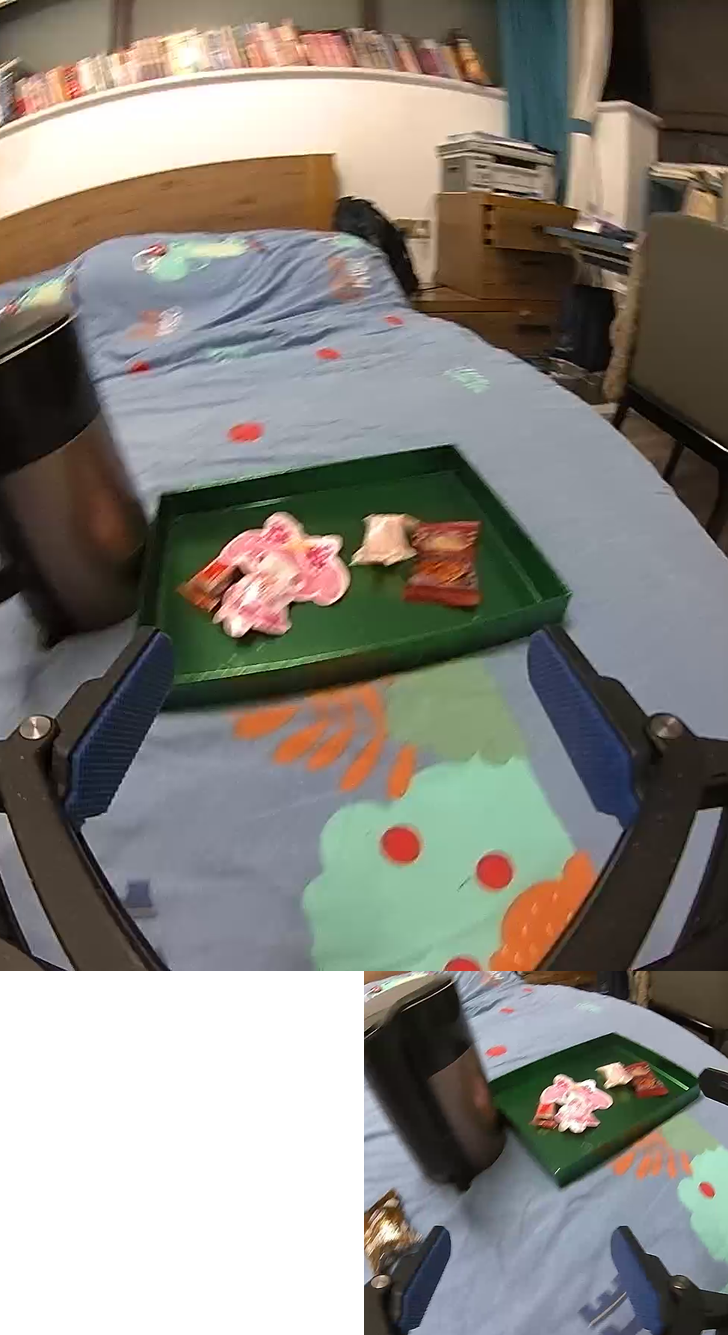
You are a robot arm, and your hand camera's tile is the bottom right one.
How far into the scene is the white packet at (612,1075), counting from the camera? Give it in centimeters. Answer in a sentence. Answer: From the viewpoint of this photo, the white packet at (612,1075) is 40cm away.
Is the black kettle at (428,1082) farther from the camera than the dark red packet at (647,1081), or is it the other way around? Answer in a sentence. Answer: Between the black kettle at (428,1082) and the dark red packet at (647,1081), the object deeper in the scene is the dark red packet.
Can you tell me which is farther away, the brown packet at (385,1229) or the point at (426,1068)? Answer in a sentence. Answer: Of the brown packet at (385,1229) and the point at (426,1068), the more distant from the viewpoint is the brown packet at (385,1229).
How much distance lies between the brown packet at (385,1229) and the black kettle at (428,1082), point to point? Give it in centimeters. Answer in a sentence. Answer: The segment joining the brown packet at (385,1229) and the black kettle at (428,1082) has a length of 18cm.
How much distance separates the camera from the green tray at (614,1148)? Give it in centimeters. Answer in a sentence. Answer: The green tray at (614,1148) has a depth from the camera of 30cm.
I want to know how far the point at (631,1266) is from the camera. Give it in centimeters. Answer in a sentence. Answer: Looking through the camera, the point at (631,1266) is about 9cm away.
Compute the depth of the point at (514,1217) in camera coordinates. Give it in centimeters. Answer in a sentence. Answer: The point at (514,1217) lies at roughly 27cm from the camera.
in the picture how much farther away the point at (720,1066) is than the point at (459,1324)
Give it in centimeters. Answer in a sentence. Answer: With the point at (459,1324) set to zero depth, the point at (720,1066) sits at 24cm.
